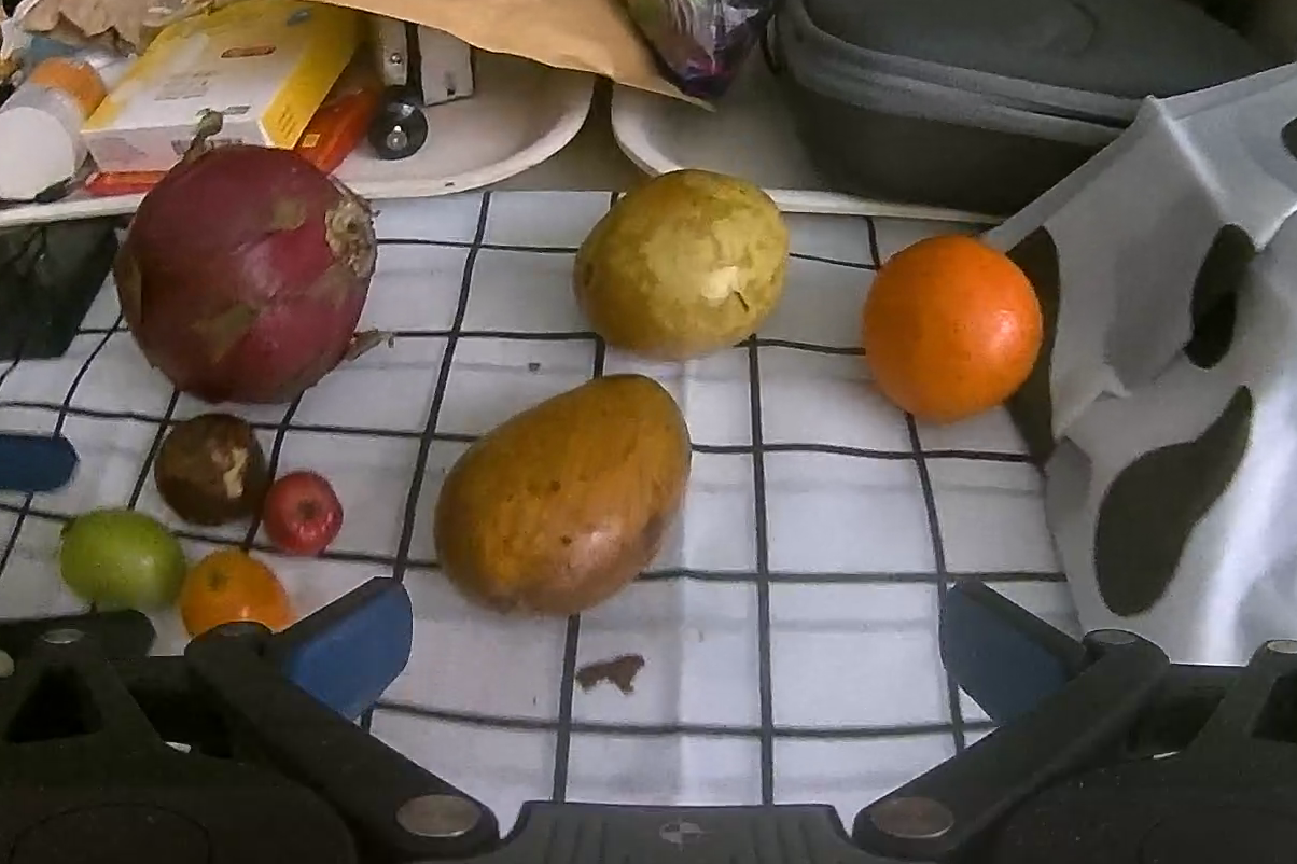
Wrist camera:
- If a spotlight crossed the photo starting at the left edge, would it light the larger orange at column 954, row 315 before or after lighting the centre?
= after
- Suppose the image were accidentally flipped horizontally. Would the yellow-green round fruit at column 679, row 276 then show up to the right or left of the small green oval fruit at column 116, row 557?
= left
- Should someone behind the camera, looking the same way, grab the small green oval fruit at column 116, row 557 with their right or left hand if they want to reach across their body?
= right
- To put the small orange fruit at column 231, row 586 on the opposite side of the yellow-green round fruit at column 679, row 276 in the camera's view, should it be moved right or left?
= right
